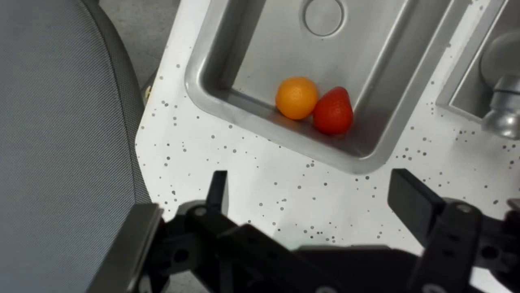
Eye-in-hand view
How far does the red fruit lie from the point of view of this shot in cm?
25.8
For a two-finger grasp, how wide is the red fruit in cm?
3.5
